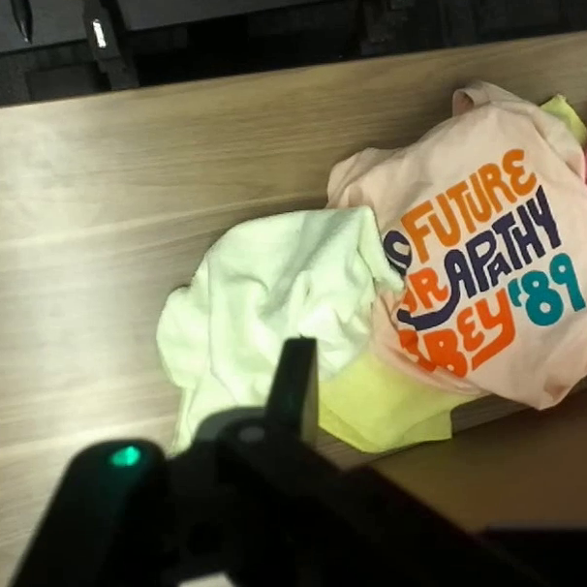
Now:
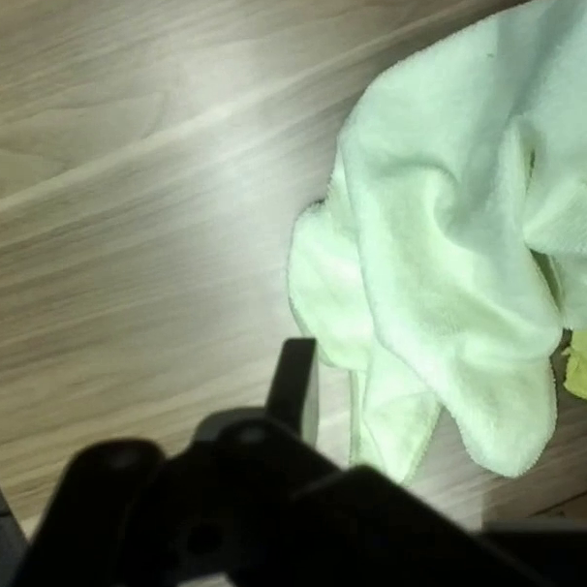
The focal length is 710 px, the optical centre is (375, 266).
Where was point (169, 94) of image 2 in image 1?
[106, 205]
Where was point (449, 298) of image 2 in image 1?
[253, 354]
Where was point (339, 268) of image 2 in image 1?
[189, 327]
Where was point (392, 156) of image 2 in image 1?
[236, 271]
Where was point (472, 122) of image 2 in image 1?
[282, 262]
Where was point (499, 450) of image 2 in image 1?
hidden
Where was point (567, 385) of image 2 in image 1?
hidden
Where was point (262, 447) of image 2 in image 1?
on the gripper
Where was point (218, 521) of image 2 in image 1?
on the gripper
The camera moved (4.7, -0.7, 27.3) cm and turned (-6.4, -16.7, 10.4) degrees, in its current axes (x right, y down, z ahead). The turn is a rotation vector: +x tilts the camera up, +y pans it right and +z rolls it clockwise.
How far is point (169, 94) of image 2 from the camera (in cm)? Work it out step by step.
In image 1: (106, 205)
Lens distortion: small
With the camera's turn undone = (106, 205) rotated by (6.4, 16.7, -10.4) degrees = (309, 160)
Parallax in x = 309 - 169 = 140 px
Pixels from centre = 309 - 375 = -66 px
Depth = (focal length * move right - pixels from centre * move ahead) / parallax = (710 * 4.7 - (-66) * 27.3) / 140 = (3337 - (-1801.8)) / 140 = 5138.8 / 140 = 36.7 cm
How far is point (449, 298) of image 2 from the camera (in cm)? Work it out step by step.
In image 1: (253, 354)
Lens distortion: small
With the camera's turn undone = (253, 354) rotated by (6.4, 16.7, -10.4) degrees = (471, 275)
Parallax in y = 275 - 298 = -23 px
Pixels from centre = 275 - 266 = 9 px
Depth = (focal length * move down - pixels from centre * move ahead) / parallax = (710 * (-0.7) - 9 * 27.3) / (-23) = (-497 - 245.7) / (-23) = -742.7 / (-23) = 32.3 cm
